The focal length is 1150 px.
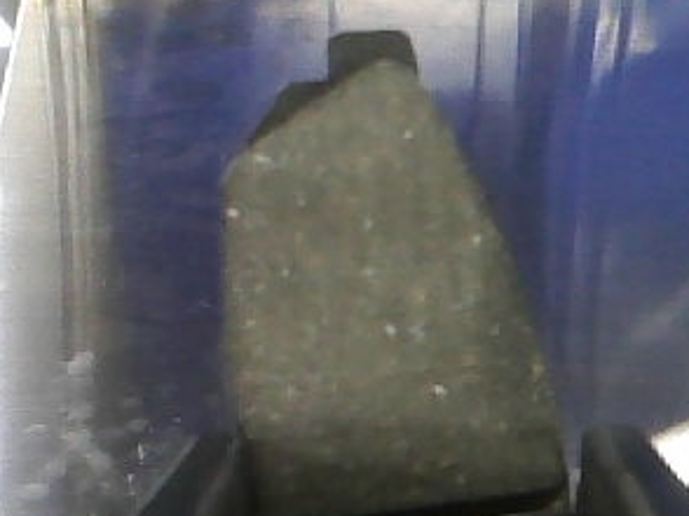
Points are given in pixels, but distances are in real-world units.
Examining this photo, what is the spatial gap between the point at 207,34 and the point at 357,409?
1.338ft

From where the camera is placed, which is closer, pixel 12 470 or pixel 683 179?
pixel 12 470

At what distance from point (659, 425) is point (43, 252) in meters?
0.221

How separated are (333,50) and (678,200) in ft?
1.163

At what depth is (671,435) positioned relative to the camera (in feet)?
1.268

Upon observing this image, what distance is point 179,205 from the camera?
0.433m

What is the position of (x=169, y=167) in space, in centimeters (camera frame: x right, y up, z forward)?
(-6.6, 3.5, 44.6)

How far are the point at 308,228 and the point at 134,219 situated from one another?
31.0 centimetres

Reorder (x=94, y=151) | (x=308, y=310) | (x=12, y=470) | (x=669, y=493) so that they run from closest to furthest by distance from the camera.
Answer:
(x=669, y=493)
(x=308, y=310)
(x=12, y=470)
(x=94, y=151)

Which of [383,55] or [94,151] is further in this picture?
[94,151]

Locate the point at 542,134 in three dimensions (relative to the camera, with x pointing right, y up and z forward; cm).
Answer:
(8.4, 5.2, 48.4)

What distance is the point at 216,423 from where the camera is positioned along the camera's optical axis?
0.369m

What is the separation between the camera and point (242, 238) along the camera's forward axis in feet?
0.408

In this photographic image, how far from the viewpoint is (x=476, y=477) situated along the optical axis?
0.111m

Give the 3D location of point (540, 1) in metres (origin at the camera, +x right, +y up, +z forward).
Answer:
(0.094, 0.123, 0.545)

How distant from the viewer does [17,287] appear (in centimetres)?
40.0

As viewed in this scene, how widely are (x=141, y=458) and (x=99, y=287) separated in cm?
7.0

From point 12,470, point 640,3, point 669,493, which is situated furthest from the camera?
point 640,3

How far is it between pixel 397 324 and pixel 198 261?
11.90 inches

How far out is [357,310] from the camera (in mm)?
119

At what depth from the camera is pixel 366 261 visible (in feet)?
0.400

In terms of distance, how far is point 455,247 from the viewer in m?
0.122

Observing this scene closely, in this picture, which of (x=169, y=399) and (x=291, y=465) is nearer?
(x=291, y=465)
